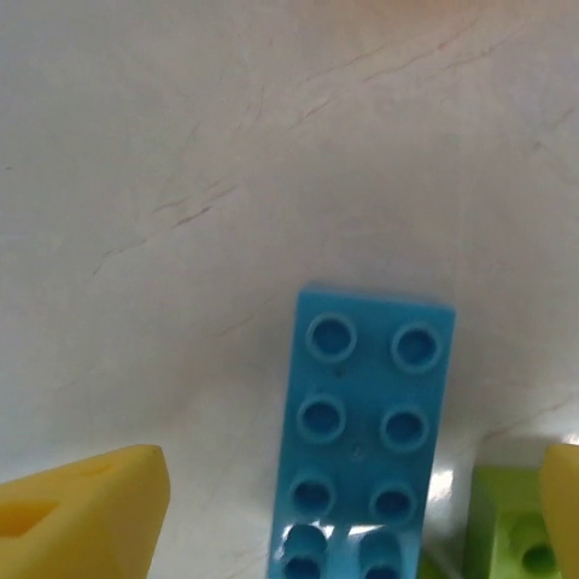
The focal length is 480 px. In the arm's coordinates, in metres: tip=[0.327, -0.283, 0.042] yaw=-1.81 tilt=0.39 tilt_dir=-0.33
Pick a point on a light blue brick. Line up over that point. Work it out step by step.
Light blue brick: at (362, 448)
Going straight down, the gripper lands at: (352, 466)
Error right in the image ≈ 0.002 m
Error up in the image ≈ 0.004 m
Image right, in the arm's axes = (cos(yaw), sin(yaw)) = (cos(-1.81), sin(-1.81)) = (-0.237, -0.972)
Image up, in the arm's axes = (-sin(yaw), cos(yaw)) = (0.972, -0.237)
Move = error right × image right + error up × image up = 0.002 × (-0.237, -0.972) + 0.004 × (0.972, -0.237) = (0.003, -0.003) m
Target = tip + move = (0.327, -0.283) + (0.003, -0.003) = (0.330, -0.286) m
Distance to move = √(0.003² + (-0.003)²) = 0.004 m
Lined up before moving (within 0.02 m)? 0.004 < 0.02, so yes
